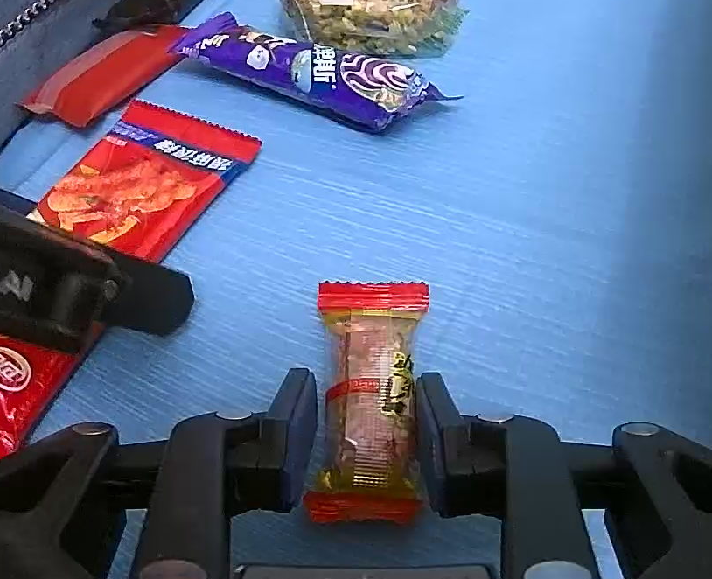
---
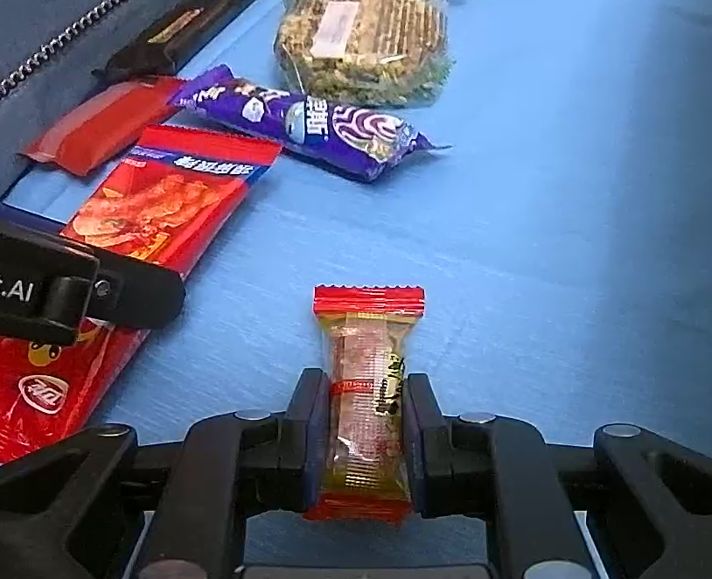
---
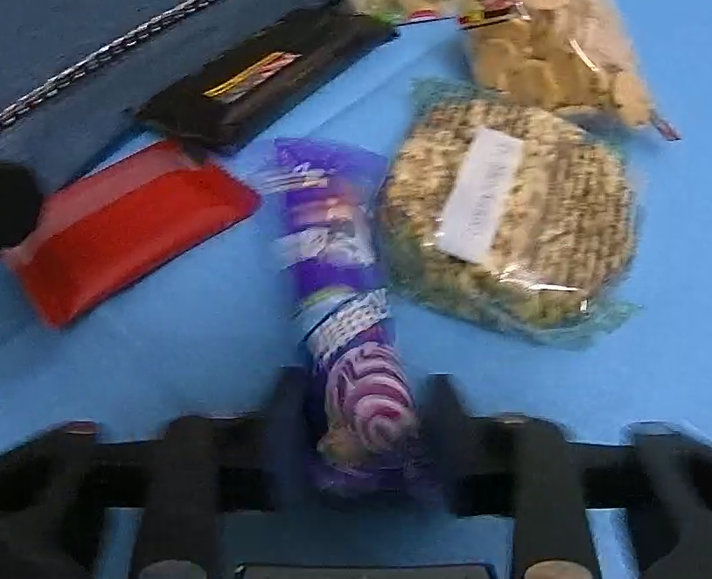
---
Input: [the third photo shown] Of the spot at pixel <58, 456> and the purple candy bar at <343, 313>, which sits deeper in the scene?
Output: The purple candy bar at <343, 313>.
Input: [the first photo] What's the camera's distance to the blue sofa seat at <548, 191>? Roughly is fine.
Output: 22 cm.
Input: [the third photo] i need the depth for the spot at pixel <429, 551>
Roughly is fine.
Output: 15 cm.
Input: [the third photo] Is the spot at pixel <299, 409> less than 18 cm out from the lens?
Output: Yes.
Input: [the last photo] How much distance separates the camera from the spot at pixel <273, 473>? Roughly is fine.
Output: 9 cm.
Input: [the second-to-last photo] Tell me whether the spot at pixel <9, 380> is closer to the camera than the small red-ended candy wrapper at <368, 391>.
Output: No.
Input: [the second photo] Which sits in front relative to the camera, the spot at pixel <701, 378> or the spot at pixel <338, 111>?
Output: The spot at pixel <701, 378>.
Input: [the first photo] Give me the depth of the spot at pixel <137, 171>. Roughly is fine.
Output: 22 cm.
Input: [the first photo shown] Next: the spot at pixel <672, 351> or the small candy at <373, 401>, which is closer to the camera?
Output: The small candy at <373, 401>.
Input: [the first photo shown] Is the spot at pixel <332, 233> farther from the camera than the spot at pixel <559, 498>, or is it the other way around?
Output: The spot at pixel <332, 233>.
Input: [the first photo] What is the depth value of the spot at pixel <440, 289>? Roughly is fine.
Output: 20 cm.
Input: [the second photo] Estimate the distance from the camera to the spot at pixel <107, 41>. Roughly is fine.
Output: 33 cm.
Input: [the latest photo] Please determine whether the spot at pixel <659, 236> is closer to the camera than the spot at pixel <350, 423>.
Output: No.
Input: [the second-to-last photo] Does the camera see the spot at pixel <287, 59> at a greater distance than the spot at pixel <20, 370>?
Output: Yes.
